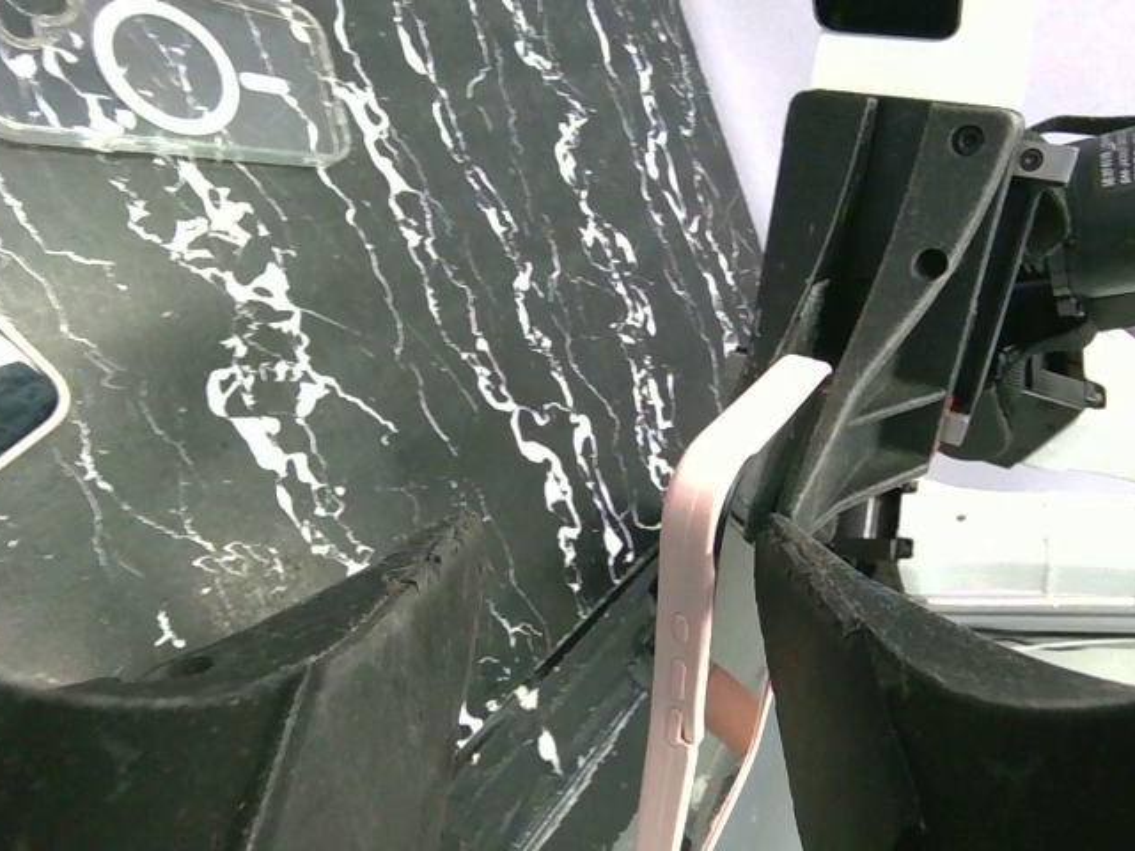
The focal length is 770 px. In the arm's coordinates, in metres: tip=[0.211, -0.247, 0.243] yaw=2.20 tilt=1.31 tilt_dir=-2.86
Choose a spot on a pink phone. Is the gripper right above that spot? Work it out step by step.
Pink phone: pixel (701, 701)
Where the gripper would land: (616, 524)
Gap right in the picture ~ 0.024 m
Gap up in the picture ~ -0.033 m
Picture right, in the arm's axes = (cos(yaw), sin(yaw)) = (cos(2.20), sin(2.20)) = (-0.589, 0.808)
Picture up, in the arm's axes = (-sin(yaw), cos(yaw)) = (-0.808, -0.589)
Move = gap right * picture right + gap up * picture up = 0.024 * (-0.589, 0.808) + (-0.033) * (-0.808, -0.589) = (0.013, 0.039) m
Goal = tip + move = (0.211, -0.247) + (0.013, 0.039) = (0.224, -0.208) m
Length of the move = sqrt(0.013**2 + 0.039**2) = 0.041 m
Lined up (within 0.02 m)? 0.041 >= 0.02, so no
